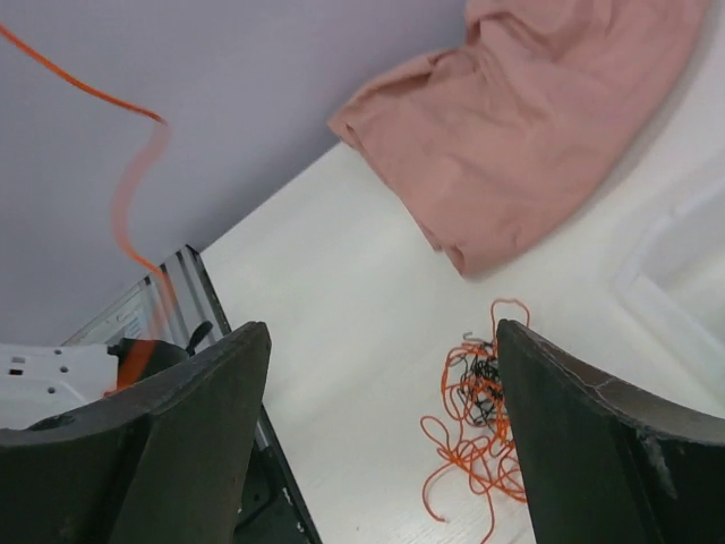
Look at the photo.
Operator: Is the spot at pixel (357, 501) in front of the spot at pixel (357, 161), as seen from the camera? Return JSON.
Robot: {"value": true}
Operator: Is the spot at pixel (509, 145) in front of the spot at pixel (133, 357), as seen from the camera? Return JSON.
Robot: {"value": false}
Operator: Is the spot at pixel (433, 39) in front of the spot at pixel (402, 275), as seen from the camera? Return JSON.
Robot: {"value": false}
